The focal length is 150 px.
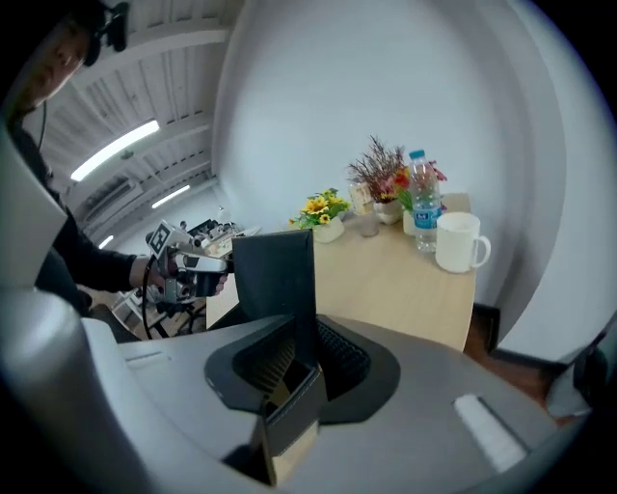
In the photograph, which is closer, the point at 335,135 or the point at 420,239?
the point at 420,239

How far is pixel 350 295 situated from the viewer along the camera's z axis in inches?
11.71

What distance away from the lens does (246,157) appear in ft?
5.654

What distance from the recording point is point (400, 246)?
0.357m

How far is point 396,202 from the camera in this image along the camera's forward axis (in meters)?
0.444

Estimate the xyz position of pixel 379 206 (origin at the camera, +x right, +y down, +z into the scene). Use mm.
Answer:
(241, -131, 462)

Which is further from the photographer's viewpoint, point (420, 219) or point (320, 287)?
point (320, 287)

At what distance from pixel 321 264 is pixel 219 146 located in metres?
3.255

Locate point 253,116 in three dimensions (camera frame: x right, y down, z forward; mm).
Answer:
(-580, -1339, 1165)

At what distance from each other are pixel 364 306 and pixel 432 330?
125 mm

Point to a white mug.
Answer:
[462, 242]

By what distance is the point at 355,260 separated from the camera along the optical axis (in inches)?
15.51

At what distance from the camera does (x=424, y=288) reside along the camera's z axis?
0.227 metres

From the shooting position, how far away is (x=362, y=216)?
0.440m

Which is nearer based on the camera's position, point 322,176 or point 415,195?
point 415,195

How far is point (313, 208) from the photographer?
0.531 m

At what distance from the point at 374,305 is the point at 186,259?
13.34 inches

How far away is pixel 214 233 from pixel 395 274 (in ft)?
12.706

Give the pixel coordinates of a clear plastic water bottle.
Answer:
(423, 202)
